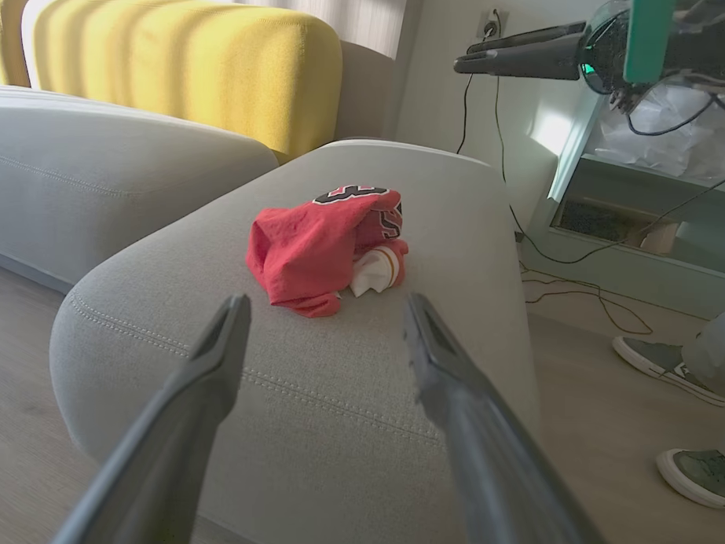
Now determine: point x=627, y=304 or point x=206, y=100, which is farther from the camera?
Answer:
point x=627, y=304
Say the depth of point x=5, y=258. Report lengths in inches.
Answer:
32.4
How far into the scene is point x=285, y=534, counting from the camera? Report lengths in inches.
Answer:
15.8
